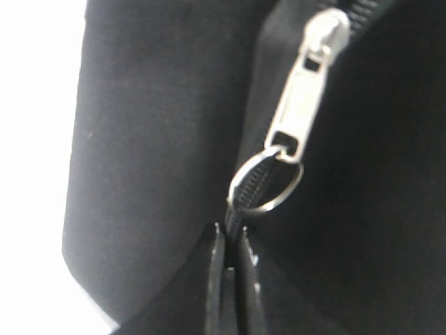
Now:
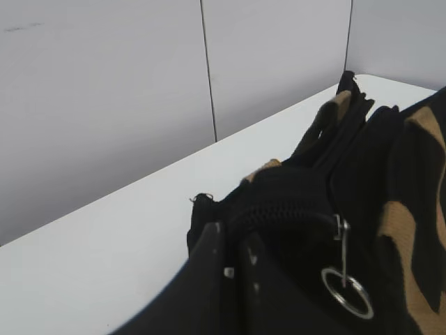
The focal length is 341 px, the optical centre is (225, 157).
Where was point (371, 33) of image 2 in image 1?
out of view
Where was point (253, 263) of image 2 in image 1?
on the gripper
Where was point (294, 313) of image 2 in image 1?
on the gripper
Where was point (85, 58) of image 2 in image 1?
out of view
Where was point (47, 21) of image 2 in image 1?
out of view
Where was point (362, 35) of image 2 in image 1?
out of view
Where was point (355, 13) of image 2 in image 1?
out of view
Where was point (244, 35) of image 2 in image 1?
out of view
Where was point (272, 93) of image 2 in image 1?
out of view
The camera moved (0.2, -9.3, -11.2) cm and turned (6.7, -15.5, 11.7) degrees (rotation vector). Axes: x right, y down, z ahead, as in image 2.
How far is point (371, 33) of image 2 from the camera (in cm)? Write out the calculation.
Same point in image 1: out of view, so can't triangulate
Depth ≈ 79.6 cm
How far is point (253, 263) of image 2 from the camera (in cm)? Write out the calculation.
Same point in image 1: it moves with the camera, so can't triangulate
Depth ≈ 9.0 cm
